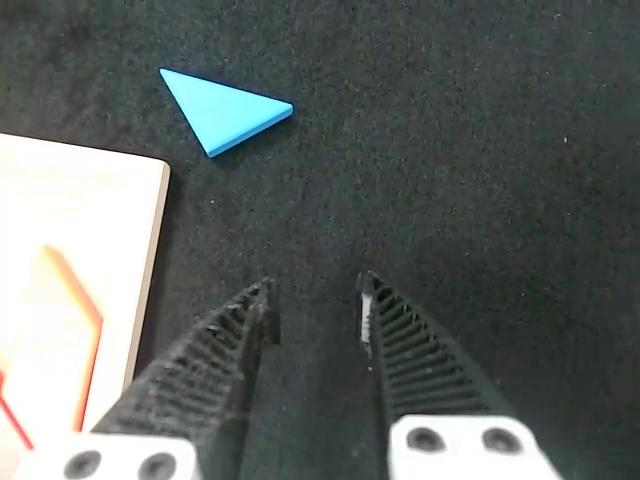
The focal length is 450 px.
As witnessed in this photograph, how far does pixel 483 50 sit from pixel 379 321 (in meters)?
0.12

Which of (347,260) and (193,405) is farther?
(347,260)

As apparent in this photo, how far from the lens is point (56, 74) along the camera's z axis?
16.4cm

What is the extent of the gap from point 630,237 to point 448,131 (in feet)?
0.26

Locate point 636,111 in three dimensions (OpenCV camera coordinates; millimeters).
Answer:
(125, -47, 177)

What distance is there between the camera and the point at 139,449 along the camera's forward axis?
6.9 cm

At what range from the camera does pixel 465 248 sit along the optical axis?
0.543 feet

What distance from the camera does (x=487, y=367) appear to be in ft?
0.53

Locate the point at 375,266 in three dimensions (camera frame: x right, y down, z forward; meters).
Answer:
(0.022, 0.012, 0.163)

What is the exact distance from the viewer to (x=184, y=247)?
0.523ft

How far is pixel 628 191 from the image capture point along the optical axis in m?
0.17

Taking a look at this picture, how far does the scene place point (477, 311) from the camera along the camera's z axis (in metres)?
0.16

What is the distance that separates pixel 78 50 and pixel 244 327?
129 mm

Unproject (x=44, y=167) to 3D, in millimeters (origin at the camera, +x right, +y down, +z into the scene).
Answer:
(-92, -22, 156)

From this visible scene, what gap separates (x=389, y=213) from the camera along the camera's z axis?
0.542 ft

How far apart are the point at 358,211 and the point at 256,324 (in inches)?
2.81

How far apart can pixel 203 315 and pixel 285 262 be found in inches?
1.32

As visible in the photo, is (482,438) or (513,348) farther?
(513,348)

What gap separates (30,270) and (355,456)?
0.13 m

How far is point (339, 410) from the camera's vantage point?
0.511 ft
